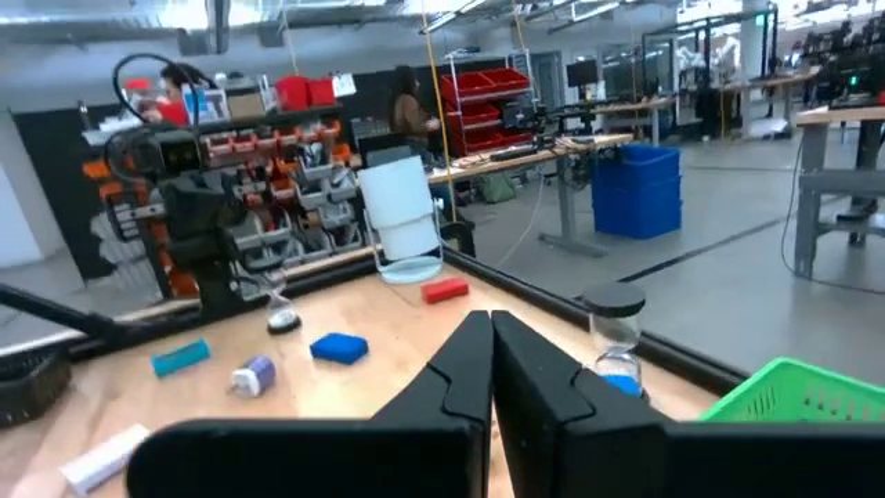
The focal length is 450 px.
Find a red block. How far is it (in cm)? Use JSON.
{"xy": [450, 288], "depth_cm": 63.2}
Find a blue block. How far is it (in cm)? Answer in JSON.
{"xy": [342, 347], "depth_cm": 51.0}
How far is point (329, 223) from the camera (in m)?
2.30
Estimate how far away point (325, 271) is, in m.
0.80
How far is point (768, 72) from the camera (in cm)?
482.9
